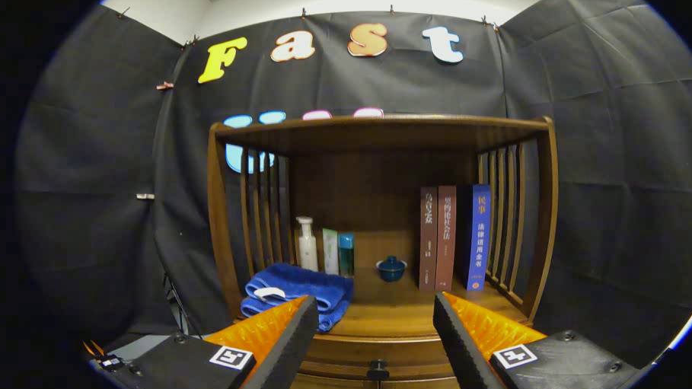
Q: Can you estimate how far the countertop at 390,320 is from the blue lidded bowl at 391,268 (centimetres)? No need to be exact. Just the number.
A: 18
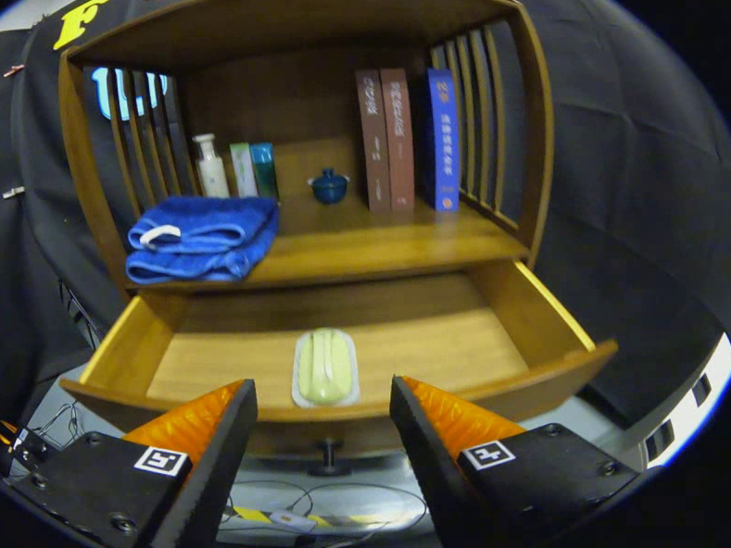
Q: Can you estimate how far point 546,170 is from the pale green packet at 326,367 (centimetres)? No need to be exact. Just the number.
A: 36
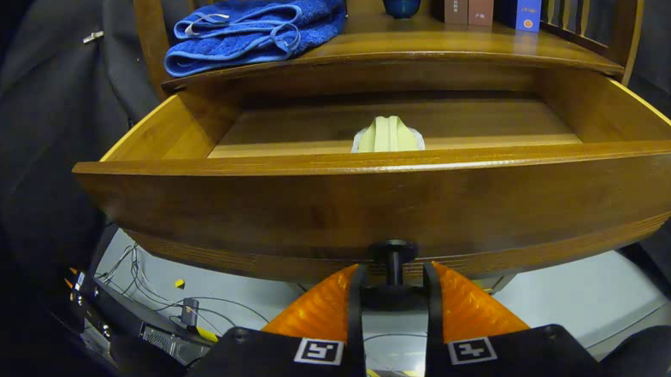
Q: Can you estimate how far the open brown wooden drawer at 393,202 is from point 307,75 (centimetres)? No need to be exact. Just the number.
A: 36
